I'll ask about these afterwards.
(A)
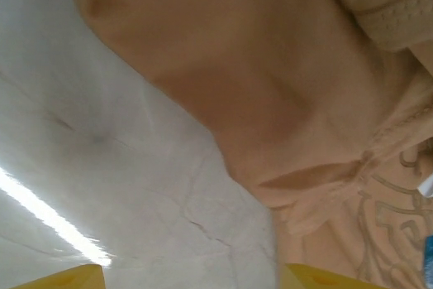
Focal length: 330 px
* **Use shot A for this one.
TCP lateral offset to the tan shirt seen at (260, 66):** 2.2 centimetres right
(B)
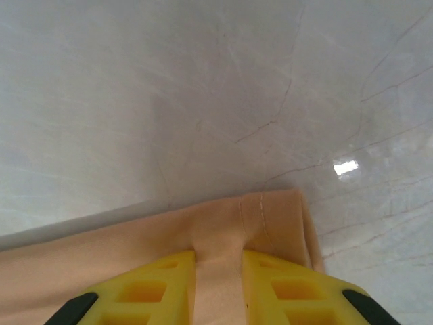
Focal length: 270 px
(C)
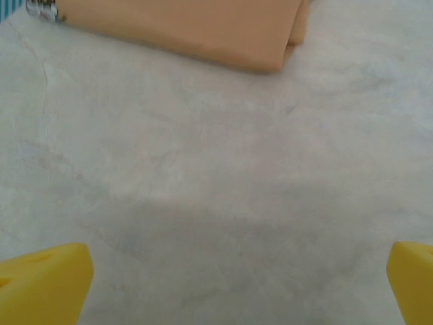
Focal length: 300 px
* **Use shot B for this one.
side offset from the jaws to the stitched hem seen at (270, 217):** 1.6 centimetres right
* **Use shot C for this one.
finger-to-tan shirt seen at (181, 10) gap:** 19.3 centimetres
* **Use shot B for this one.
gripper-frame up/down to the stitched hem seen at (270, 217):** 2.1 centimetres up
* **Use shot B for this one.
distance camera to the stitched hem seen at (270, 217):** 8.2 centimetres
